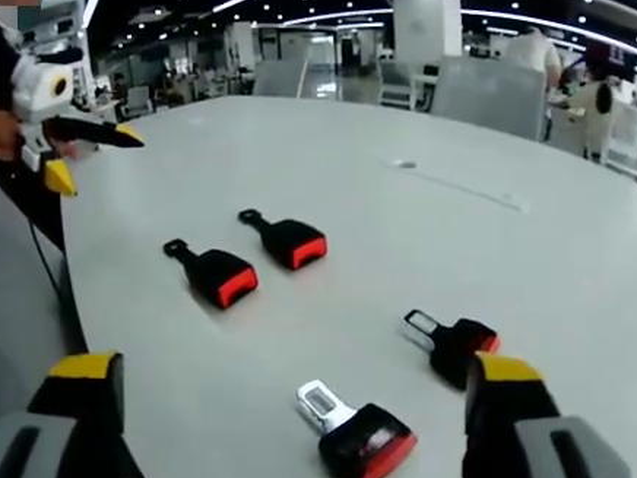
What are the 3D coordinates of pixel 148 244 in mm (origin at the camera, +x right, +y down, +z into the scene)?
(-234, 11, 380)

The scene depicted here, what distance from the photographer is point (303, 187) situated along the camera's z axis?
524mm

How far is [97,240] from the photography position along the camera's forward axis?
0.387m

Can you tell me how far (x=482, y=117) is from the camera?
3.169 feet

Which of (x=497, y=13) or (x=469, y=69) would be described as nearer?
(x=469, y=69)

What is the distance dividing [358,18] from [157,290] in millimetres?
6703

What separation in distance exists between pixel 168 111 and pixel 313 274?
1.636 m

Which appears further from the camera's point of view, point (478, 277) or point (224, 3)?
point (224, 3)

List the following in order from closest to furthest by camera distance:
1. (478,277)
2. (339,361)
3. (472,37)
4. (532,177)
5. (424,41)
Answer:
(339,361) → (478,277) → (532,177) → (424,41) → (472,37)

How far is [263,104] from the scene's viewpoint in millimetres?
1364

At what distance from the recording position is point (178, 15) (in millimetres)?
4663

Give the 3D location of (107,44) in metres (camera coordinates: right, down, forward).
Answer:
(-4.173, -3.945, 4.197)

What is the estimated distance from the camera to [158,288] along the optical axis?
306 mm

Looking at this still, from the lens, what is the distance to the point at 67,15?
1.339 m

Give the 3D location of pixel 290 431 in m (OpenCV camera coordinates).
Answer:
(-0.016, 0.136, 0.186)

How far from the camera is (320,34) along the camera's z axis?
5.379 meters

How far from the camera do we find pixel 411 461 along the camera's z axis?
163mm

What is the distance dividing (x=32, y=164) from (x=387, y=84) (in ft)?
10.747

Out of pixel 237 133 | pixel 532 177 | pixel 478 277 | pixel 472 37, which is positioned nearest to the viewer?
pixel 478 277

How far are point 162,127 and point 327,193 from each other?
94.2 cm

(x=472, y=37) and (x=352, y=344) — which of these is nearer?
(x=352, y=344)

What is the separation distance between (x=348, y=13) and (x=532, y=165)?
20.613ft

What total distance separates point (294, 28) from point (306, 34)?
32.1 centimetres
